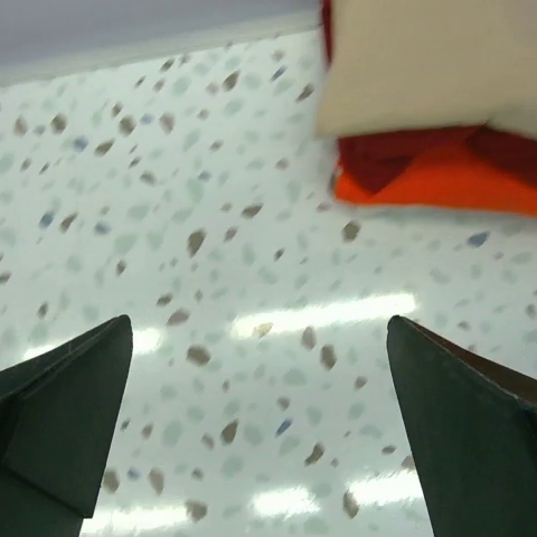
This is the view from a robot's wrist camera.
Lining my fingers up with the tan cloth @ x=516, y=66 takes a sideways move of 16 centimetres right.
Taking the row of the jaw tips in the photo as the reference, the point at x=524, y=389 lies below it.
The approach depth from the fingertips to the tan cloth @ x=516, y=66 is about 19 centimetres.
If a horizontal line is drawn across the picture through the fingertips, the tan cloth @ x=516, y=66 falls above it.
